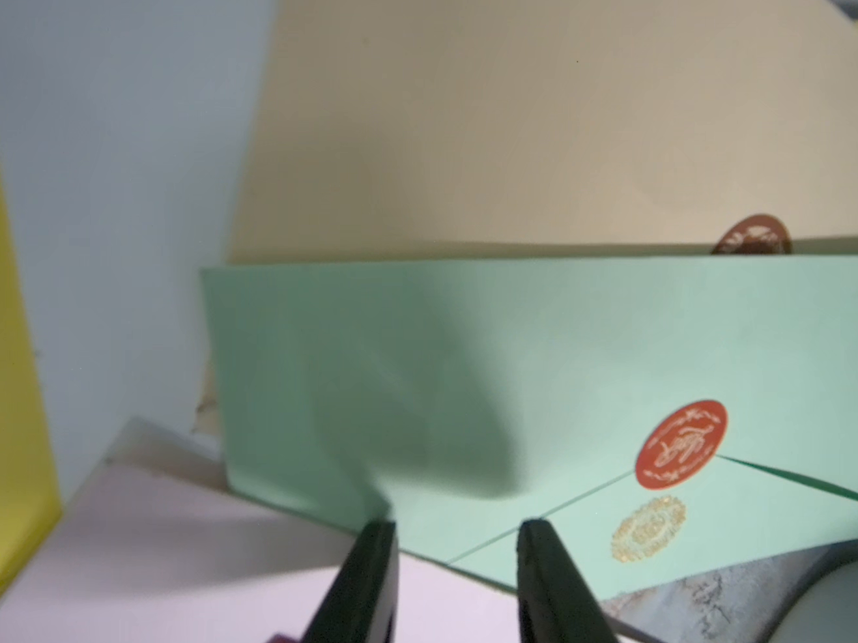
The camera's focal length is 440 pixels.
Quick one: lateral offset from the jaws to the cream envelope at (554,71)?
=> 1.8 centimeters right.
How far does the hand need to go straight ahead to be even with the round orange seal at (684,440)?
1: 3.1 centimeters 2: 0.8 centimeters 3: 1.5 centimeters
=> 1
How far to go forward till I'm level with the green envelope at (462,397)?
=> 1.6 centimeters.
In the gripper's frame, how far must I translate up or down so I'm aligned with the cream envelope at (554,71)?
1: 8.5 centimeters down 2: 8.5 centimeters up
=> 2
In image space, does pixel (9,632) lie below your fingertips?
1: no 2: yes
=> 2
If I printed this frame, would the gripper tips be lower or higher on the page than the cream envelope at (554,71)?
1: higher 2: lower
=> 2
